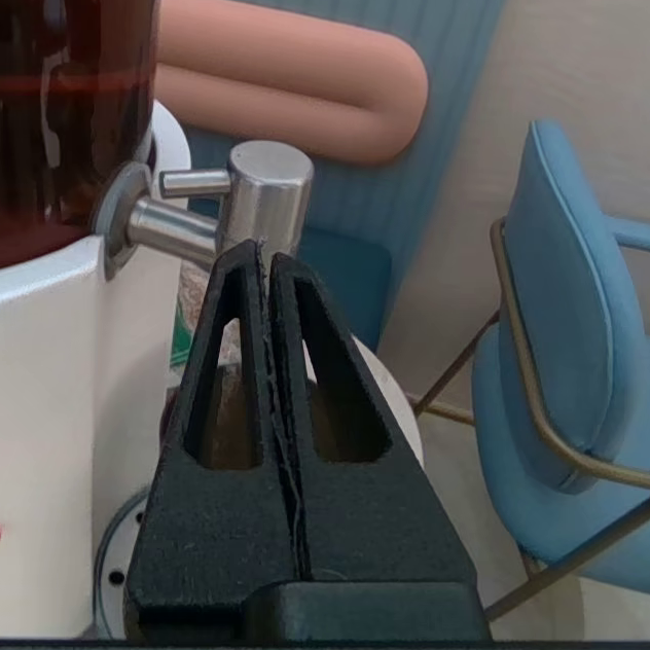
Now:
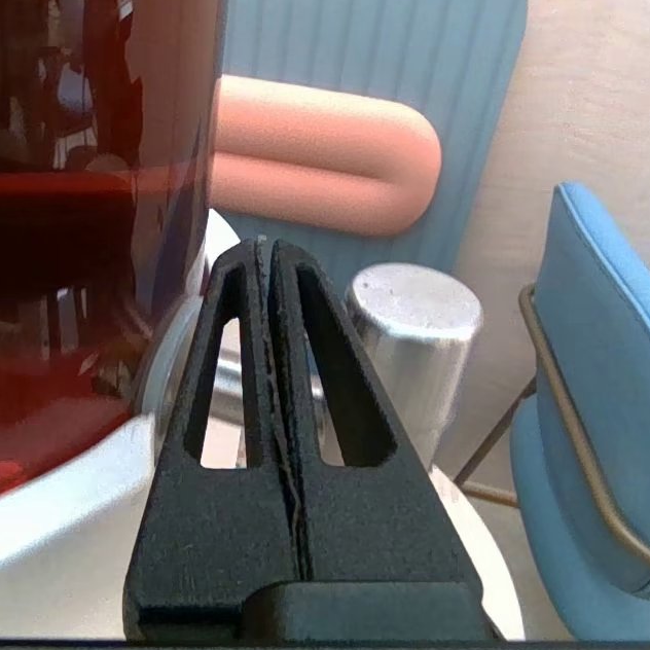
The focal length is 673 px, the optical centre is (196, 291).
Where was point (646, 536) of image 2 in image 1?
[567, 436]
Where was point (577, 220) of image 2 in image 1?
[541, 154]
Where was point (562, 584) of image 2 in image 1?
[500, 485]
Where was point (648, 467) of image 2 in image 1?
[574, 376]
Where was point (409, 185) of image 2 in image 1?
[396, 116]
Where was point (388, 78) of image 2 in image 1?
[382, 9]
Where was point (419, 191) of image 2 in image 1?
[404, 122]
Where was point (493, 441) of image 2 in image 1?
[459, 366]
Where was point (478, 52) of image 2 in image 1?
out of view
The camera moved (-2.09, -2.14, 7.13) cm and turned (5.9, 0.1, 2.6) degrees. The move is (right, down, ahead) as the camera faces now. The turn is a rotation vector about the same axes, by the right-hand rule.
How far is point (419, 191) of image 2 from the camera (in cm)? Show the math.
In image 1: (404, 122)
Lens distortion: small
Without the rotation = (404, 122) rotated by (-5.9, -0.1, -2.6) degrees = (392, 185)
Disparity in x = 392 - 419 = -27 px
Pixels from centre = 392 - 196 = 196 px
Depth = (focal length · move right - pixels from centre · move ahead) / disparity = (673 · (-2.09) - 196 · 7.13) / (-27) = (-1406.57 - 1397.48) / (-27) = -2804.05 / (-27) = 103.9 cm
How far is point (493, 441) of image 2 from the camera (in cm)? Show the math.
In image 1: (459, 366)
Lens distortion: small
Without the rotation = (459, 366) rotated by (-5.9, -0.1, -2.6) degrees = (467, 425)
Disparity in x = 467 - 493 = -26 px
Pixels from centre = 467 - 196 = 271 px
Depth = (focal length · move right - pixels from centre · move ahead) / disparity = (673 · (-2.09) - 271 · 7.13) / (-26) = (-1406.57 - 1932.23) / (-26) = -3338.8 / (-26) = 128.4 cm
